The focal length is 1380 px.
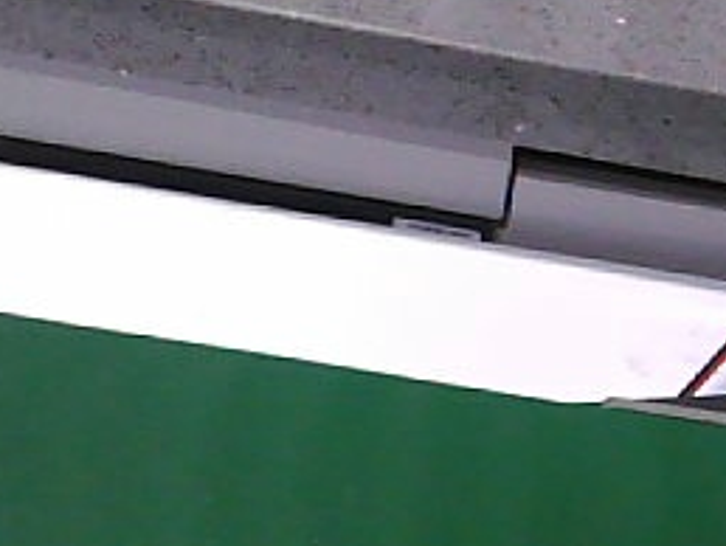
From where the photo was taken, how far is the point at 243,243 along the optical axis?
0.58 meters

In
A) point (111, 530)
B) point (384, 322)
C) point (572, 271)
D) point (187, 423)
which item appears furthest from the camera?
point (572, 271)

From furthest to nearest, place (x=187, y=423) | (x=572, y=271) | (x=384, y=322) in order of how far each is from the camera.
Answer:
(x=572, y=271), (x=384, y=322), (x=187, y=423)

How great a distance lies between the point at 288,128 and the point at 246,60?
4.2 cm

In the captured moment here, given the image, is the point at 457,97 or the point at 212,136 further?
the point at 212,136

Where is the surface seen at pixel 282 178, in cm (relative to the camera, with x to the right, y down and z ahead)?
(-3.4, -4.0, 60.3)

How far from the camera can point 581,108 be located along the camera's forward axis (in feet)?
1.77

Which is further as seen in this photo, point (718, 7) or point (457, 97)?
point (718, 7)

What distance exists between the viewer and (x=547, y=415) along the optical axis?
0.40 meters

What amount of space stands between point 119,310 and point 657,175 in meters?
0.23

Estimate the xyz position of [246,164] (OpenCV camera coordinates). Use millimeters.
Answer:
(-49, -45, 601)

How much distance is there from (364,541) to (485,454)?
4.9 cm

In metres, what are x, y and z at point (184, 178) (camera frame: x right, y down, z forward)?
(-0.075, -0.040, 0.610)

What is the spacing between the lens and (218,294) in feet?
1.80

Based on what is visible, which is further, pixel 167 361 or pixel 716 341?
pixel 716 341

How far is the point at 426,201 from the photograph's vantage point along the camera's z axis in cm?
59.8

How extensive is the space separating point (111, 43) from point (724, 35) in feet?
0.80

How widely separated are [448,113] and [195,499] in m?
0.24

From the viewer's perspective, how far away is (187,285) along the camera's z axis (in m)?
0.55

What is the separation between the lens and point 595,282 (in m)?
0.57

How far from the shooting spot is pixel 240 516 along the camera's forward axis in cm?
36.0

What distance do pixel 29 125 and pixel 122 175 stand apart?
4.2 centimetres

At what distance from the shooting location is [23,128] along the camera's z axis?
605 millimetres
